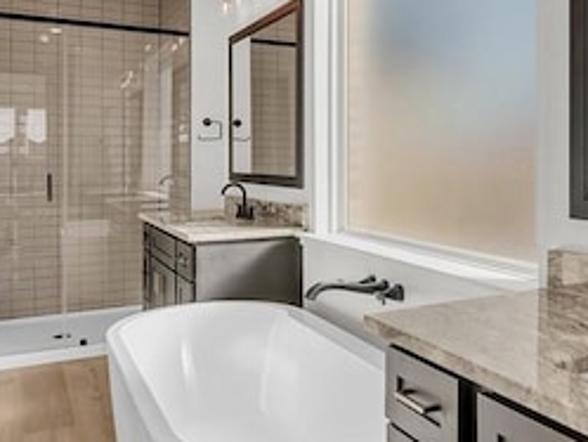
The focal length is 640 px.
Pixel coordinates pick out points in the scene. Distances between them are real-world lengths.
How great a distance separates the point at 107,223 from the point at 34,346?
42.3 inches

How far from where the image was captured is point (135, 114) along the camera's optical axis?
4958 mm

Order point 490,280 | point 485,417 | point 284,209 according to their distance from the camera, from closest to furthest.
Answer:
point 485,417 < point 490,280 < point 284,209

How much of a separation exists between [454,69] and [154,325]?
1555 mm

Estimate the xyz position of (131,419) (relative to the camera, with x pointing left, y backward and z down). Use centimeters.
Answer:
(44, -194, 55)

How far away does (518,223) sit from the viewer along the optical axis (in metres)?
1.92

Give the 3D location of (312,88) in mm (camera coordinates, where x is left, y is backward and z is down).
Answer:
(-103, -2951, -617)

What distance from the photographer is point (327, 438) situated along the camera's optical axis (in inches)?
93.5

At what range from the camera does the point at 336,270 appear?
2747 mm

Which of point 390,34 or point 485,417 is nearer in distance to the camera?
point 485,417

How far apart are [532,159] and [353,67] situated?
1.21 meters

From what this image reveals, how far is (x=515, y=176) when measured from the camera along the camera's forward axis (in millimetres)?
1919

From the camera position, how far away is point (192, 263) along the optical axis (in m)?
3.06

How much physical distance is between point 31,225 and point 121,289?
771 mm

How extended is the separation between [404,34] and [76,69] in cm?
313

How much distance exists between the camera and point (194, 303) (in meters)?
2.93

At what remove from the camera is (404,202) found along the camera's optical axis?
252 centimetres

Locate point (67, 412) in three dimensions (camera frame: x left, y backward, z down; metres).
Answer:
(1.04, -3.32, 0.89)

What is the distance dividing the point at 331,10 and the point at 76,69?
8.51ft

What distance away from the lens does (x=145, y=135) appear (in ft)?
16.2

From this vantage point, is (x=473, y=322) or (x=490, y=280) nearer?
(x=473, y=322)

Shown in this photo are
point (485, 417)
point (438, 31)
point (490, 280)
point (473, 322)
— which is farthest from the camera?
point (438, 31)

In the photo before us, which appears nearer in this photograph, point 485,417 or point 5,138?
point 485,417
